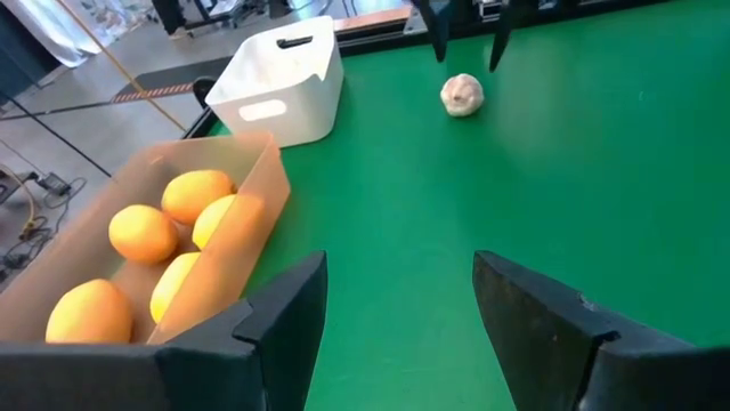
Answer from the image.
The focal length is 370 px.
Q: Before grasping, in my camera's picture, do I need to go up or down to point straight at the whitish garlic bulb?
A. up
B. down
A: A.
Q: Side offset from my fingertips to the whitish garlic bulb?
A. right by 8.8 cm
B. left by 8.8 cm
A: A.
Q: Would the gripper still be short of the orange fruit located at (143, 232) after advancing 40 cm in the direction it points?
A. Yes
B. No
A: B.
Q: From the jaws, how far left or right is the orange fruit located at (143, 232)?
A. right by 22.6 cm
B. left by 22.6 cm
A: B.
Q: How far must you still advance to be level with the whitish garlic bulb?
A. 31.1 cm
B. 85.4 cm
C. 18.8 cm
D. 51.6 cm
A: A.
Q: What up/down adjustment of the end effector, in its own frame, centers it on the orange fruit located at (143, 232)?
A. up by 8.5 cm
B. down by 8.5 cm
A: B.
